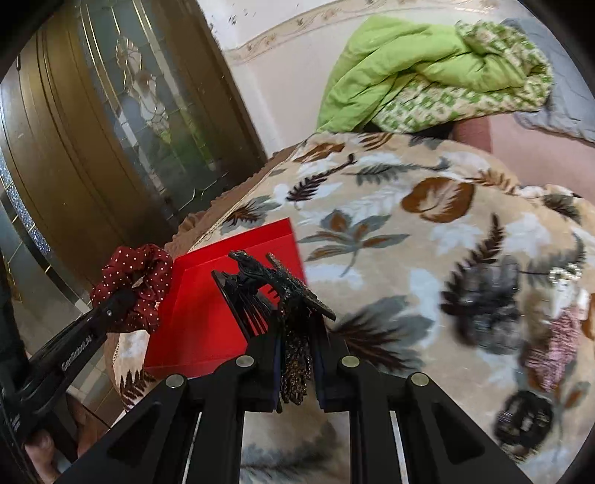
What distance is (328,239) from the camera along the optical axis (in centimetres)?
36.9

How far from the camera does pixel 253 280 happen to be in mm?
129

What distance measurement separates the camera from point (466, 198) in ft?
0.993

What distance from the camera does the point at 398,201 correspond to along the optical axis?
0.379m

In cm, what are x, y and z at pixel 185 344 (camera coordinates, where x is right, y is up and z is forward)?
(-15.5, -12.5, 28.8)

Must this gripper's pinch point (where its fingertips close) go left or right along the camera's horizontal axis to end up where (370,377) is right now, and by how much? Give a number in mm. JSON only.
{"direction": "right", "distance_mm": 24}

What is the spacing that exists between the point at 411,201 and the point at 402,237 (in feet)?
0.317

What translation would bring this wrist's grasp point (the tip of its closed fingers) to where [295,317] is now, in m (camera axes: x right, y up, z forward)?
(0.000, 0.007, -0.019)

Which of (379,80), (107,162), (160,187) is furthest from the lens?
(160,187)

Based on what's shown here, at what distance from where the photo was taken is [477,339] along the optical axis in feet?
0.527

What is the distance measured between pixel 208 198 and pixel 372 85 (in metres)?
0.772

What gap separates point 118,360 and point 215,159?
86.5 cm

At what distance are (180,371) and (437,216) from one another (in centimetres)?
44.7

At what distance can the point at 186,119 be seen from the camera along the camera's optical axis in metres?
0.736

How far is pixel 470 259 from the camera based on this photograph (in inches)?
9.85

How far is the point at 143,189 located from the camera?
0.682 meters

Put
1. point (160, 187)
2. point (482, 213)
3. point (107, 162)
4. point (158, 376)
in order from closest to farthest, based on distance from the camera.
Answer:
point (158, 376)
point (482, 213)
point (107, 162)
point (160, 187)

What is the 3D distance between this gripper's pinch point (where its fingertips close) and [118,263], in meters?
0.157

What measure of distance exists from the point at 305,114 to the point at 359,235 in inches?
31.17

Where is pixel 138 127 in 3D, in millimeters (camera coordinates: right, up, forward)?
(-573, 483, 596)

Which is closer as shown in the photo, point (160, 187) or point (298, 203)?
point (298, 203)

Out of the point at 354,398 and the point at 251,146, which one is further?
the point at 251,146

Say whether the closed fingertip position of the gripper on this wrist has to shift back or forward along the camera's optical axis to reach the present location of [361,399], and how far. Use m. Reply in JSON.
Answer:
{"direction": "back", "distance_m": 0.075}

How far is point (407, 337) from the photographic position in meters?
0.214

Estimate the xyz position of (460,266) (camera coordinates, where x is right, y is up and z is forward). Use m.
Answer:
(0.227, -0.012, 0.250)

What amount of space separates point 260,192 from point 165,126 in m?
0.555

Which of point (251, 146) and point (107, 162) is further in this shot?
point (251, 146)
